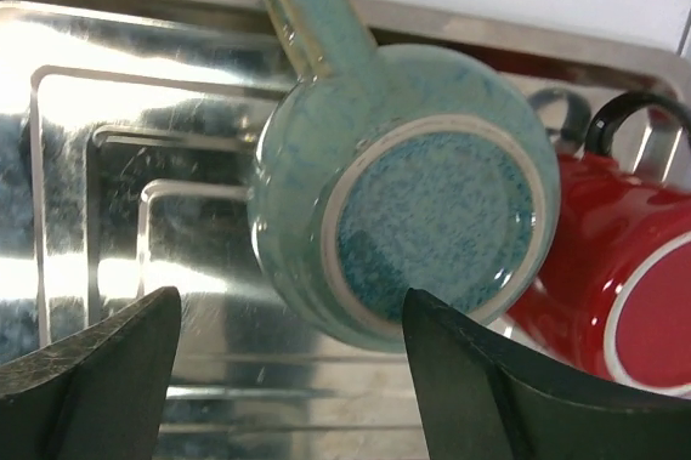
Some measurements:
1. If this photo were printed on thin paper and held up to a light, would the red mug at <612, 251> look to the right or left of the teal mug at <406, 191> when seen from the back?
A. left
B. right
A
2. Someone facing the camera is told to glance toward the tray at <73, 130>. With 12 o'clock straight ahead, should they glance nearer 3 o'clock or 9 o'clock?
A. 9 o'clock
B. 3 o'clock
B
